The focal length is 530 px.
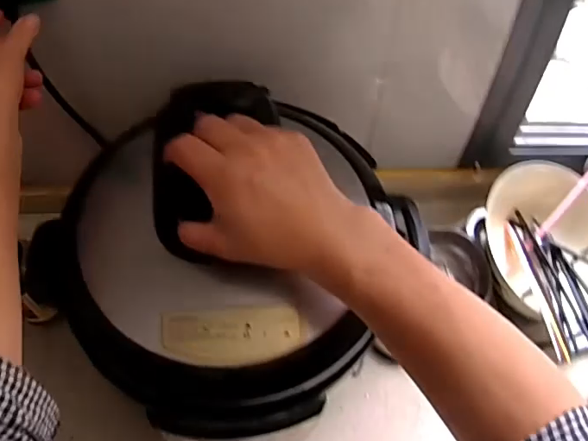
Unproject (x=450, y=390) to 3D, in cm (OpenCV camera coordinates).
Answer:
(8.3, 8.6, 25.6)

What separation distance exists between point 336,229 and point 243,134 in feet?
0.271

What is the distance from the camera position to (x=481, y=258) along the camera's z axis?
0.596 meters

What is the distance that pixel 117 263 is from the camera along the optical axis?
35.3cm

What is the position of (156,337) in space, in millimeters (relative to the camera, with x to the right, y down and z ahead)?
(-87, 76, 332)

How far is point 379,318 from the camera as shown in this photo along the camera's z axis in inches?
11.36

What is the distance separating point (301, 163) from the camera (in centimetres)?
32.3

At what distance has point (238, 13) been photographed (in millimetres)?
526

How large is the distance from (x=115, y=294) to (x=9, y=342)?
0.094 metres

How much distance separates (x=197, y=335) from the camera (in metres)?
0.333

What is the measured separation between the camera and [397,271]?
0.290m

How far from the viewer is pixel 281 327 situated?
0.340 m

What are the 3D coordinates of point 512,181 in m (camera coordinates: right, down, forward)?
(0.279, -0.046, 0.630)

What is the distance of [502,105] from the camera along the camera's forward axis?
55.1 cm
